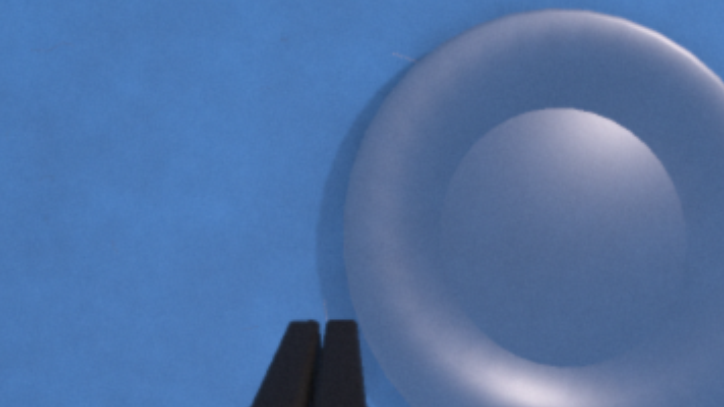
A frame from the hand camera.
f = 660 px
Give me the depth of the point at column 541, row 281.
I'd say 30.8 centimetres.
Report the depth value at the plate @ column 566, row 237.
Approximately 31.1 centimetres.
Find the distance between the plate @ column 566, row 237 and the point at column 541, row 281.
About 2.4 centimetres apart.
